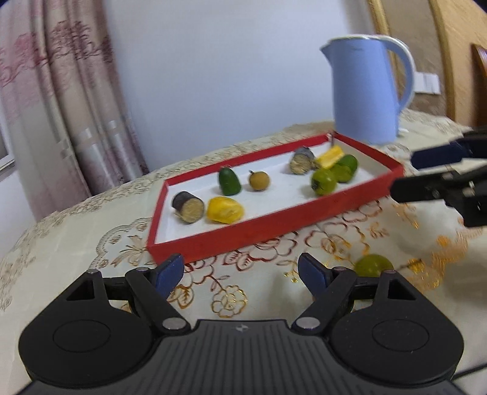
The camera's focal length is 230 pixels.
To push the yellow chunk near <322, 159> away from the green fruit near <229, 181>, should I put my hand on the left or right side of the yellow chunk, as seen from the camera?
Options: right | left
left
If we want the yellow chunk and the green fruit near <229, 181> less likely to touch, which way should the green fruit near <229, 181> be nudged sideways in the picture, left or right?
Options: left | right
left
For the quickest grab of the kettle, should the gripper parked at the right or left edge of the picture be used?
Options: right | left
right
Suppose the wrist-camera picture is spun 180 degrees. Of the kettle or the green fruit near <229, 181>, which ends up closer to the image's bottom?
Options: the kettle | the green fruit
the kettle
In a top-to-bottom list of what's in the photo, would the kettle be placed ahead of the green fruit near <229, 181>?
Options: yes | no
yes
